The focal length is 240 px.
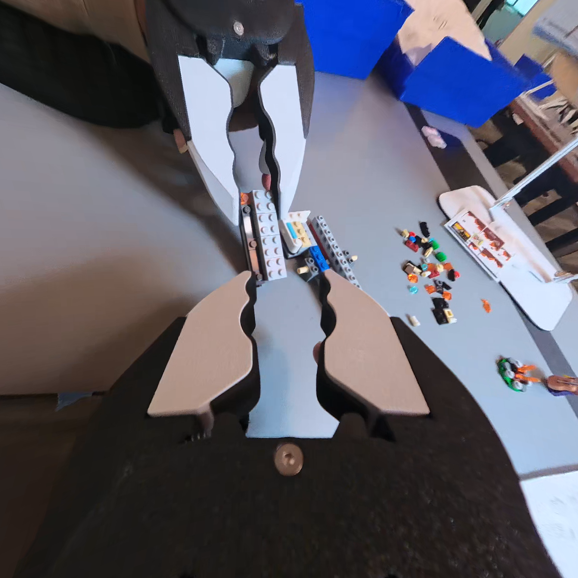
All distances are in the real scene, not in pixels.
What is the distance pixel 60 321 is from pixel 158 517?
0.457 ft

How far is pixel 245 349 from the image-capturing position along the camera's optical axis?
7.9cm

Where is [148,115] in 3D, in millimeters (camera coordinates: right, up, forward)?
(-123, 152, 213)

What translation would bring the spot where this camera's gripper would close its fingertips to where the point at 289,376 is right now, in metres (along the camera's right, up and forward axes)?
(0.000, -0.068, 0.022)

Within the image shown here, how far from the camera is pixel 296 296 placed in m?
0.196

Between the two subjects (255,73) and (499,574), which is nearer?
(499,574)

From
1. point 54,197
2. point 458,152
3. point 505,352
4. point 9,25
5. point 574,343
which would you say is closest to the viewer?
point 54,197

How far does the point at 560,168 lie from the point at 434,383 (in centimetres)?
186.7

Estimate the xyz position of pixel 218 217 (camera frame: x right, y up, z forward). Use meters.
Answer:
(-0.059, 0.059, 0.201)

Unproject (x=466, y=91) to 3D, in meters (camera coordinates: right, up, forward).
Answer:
(0.350, 0.390, 0.478)

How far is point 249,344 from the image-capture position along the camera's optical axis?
0.265ft

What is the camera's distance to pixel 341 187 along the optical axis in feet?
0.927

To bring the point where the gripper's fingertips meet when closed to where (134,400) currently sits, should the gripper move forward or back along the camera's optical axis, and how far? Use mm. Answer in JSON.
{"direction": "back", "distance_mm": 80}

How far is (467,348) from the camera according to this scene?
242 mm

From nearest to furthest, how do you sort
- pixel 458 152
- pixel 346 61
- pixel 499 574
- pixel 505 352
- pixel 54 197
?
1. pixel 499 574
2. pixel 54 197
3. pixel 505 352
4. pixel 346 61
5. pixel 458 152

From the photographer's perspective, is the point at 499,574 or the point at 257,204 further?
the point at 257,204

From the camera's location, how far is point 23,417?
10.5 cm

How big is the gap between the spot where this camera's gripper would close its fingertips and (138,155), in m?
0.168

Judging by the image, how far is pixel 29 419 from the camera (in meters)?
0.105

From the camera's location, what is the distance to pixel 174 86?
13.3cm

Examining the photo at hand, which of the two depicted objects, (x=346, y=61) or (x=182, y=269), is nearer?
(x=182, y=269)

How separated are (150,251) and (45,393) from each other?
3.72 inches

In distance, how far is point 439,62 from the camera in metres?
0.415

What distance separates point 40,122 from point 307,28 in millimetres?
341

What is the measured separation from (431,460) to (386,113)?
0.525 metres

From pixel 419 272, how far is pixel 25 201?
0.325 meters

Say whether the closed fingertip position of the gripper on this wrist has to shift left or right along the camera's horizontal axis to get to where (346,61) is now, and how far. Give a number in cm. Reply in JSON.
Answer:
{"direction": "right", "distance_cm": 9.5}
